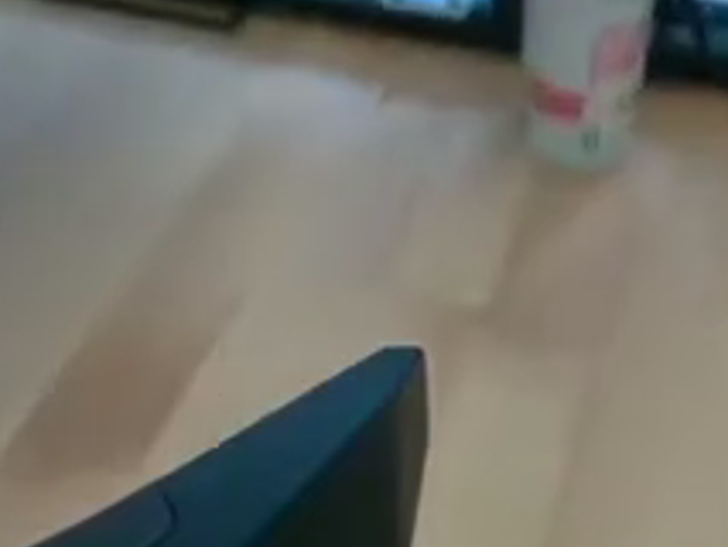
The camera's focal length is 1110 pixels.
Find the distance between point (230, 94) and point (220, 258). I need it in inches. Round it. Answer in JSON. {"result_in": 5}
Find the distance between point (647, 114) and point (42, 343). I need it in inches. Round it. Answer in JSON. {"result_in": 12}
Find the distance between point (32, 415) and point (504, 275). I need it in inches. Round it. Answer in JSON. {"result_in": 7}
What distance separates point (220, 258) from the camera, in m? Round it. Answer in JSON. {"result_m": 0.48}
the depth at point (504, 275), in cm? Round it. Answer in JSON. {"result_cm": 47}
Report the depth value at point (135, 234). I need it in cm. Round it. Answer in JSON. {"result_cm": 50}
